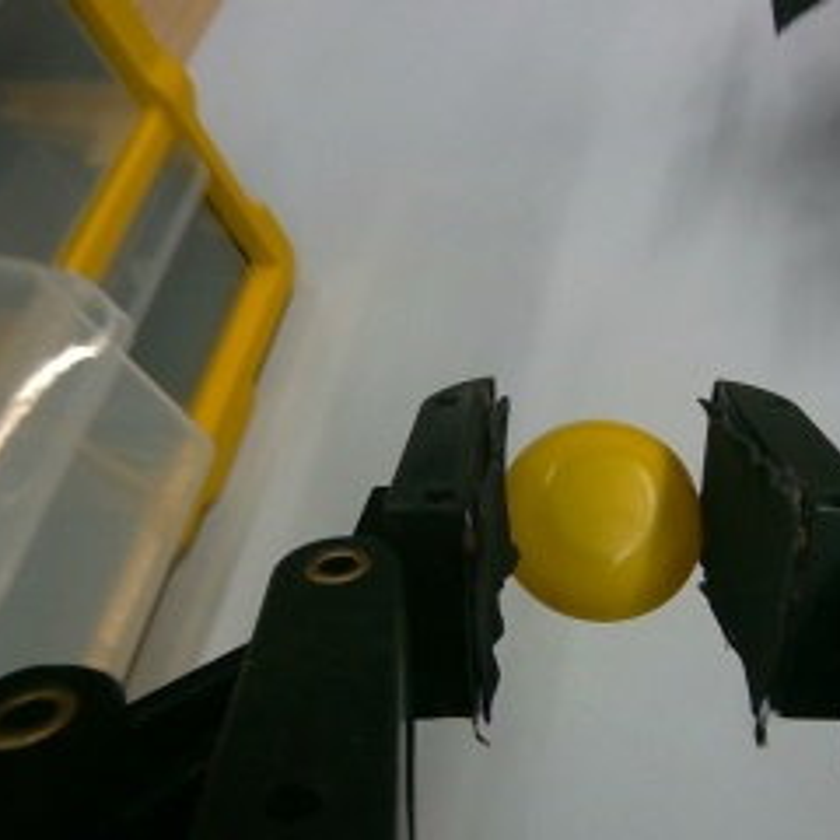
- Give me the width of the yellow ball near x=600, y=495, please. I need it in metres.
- About 0.022 m
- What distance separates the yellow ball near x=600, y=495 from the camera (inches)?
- About 3.5 in
